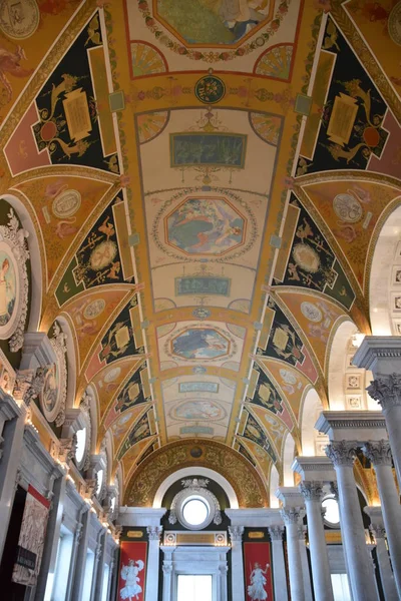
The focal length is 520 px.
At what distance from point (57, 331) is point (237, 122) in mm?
6509

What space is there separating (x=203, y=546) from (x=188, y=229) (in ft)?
55.1

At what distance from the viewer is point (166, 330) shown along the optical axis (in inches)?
652

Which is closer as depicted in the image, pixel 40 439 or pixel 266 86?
pixel 266 86

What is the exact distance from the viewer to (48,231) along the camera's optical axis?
34.6 feet

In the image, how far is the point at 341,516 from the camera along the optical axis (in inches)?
464

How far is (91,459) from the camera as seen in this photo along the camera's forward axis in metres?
16.8

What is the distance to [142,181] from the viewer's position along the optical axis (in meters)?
10.7

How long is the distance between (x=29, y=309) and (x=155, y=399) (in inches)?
430

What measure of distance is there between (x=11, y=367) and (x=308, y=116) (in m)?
6.98

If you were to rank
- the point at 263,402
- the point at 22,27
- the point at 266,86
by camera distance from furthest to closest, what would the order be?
the point at 263,402, the point at 266,86, the point at 22,27

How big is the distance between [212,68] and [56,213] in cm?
407

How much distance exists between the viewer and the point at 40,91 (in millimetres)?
7938

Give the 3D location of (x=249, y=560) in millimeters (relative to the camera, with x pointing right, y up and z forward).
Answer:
(2150, -11504, 22969)

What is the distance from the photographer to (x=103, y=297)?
13.3m

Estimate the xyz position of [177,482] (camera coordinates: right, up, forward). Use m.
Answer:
(-1.09, -8.80, 25.12)

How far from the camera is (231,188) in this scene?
11.2m

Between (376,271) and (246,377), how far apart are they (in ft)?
30.2

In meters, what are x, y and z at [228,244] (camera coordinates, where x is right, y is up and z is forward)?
(0.68, 1.37, 12.80)

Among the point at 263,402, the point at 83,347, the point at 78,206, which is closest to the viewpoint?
the point at 78,206

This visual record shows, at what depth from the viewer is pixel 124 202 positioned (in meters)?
11.0

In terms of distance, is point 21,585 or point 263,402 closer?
point 21,585

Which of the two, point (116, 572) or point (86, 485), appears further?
point (116, 572)
